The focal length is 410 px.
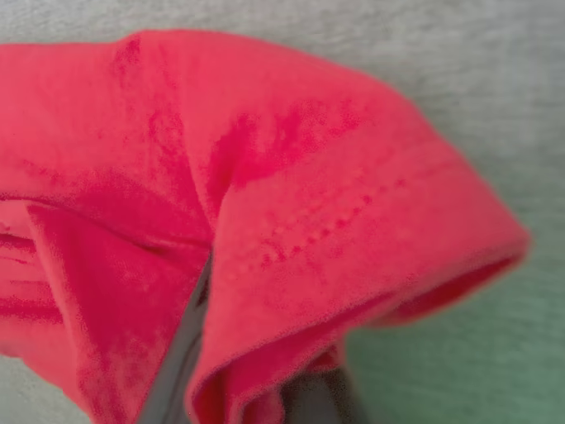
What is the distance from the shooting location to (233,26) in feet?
0.33

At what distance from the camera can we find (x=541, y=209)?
0.256ft

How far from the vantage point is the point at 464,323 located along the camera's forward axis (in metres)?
0.09

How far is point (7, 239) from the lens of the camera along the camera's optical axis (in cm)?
15.4

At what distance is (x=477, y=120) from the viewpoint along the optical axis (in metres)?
0.08

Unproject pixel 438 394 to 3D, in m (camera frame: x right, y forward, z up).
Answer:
(0.035, 0.092, -0.041)

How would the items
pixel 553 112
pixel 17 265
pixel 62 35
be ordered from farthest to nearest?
pixel 17 265, pixel 62 35, pixel 553 112

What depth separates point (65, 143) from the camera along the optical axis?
0.13m

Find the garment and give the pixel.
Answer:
(92, 168)

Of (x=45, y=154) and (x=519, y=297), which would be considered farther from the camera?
(x=45, y=154)

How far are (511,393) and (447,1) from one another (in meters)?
0.08

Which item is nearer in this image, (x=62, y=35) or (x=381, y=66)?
(x=381, y=66)

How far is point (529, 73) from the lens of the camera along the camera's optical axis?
3.03 inches

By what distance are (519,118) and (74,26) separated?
13.0 cm

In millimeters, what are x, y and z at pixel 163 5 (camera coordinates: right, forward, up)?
(-33, 110, 58)

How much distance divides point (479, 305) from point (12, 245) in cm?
16.4

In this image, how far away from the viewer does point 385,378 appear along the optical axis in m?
0.10

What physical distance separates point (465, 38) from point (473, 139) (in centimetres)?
1.9
